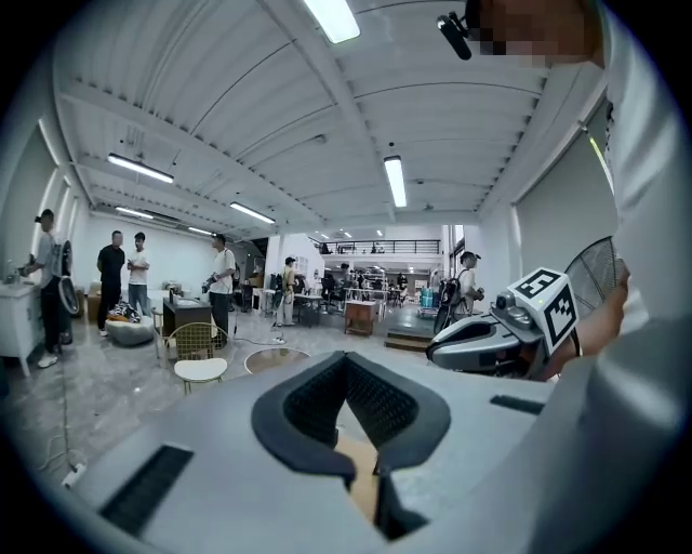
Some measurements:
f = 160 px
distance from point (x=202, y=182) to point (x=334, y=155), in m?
2.70
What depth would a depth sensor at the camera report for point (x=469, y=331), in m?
0.19
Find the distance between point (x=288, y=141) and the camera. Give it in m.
1.74
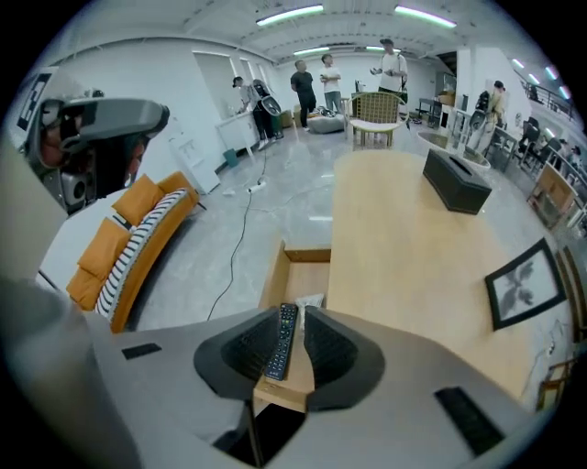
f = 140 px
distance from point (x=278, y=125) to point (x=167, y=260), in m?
3.36
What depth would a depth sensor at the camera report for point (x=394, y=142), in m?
1.66
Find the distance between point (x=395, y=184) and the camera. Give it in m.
0.34
